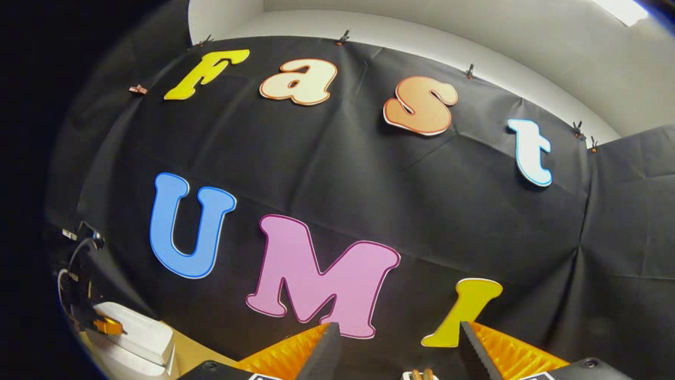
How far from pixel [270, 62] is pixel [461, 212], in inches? 32.0 inches
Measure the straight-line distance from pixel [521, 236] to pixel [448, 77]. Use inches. 26.2 inches
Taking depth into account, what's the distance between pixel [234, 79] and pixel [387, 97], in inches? 19.9 inches
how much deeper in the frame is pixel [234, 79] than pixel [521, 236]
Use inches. 5.4 inches
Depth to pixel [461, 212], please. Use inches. 22.3 inches
